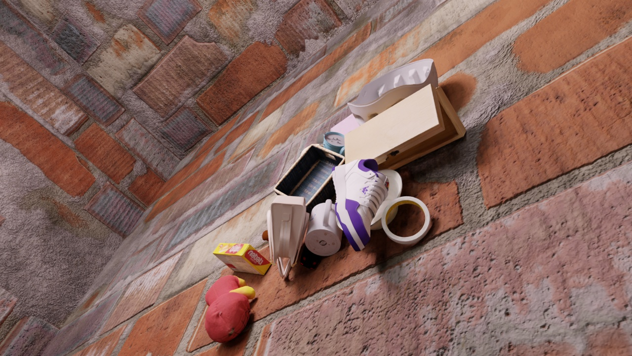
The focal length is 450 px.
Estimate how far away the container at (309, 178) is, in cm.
129.1
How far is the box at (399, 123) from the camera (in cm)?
105.2
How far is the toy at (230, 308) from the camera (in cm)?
113.3
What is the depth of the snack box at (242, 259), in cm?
128.9
